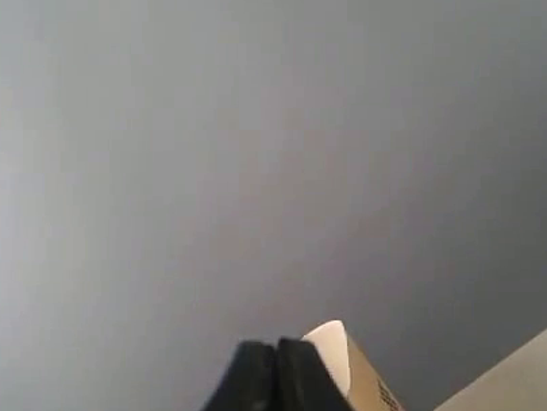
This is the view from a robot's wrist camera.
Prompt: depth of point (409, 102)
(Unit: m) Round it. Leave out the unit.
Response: 0.92

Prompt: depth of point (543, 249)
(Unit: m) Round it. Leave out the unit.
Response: 0.94

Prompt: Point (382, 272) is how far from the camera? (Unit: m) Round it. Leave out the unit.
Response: 0.96

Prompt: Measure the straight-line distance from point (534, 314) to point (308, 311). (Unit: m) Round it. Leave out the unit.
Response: 0.32

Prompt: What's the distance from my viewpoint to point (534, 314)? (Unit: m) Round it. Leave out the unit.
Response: 0.95

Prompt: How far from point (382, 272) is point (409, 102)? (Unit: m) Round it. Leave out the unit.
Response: 0.24

